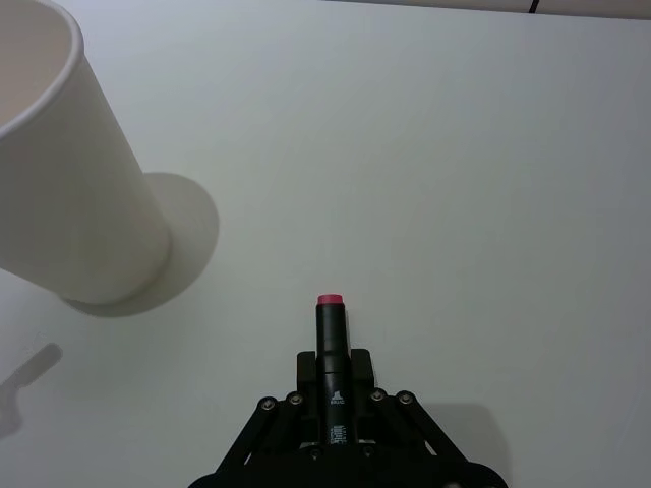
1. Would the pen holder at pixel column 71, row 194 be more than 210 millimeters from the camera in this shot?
no
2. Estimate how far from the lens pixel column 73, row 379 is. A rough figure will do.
The camera is 182 millimeters from pixel column 73, row 379.
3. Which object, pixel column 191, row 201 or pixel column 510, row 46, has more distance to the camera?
That would be pixel column 510, row 46.
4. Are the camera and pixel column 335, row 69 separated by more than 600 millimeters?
no
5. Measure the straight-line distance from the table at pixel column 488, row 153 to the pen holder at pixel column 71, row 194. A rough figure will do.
roughly 214 millimeters
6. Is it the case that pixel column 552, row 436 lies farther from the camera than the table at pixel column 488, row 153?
no
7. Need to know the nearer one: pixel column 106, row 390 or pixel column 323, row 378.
It looks like pixel column 323, row 378 is nearer.
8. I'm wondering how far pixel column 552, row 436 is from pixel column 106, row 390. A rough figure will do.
About 194 millimeters, straight-line.
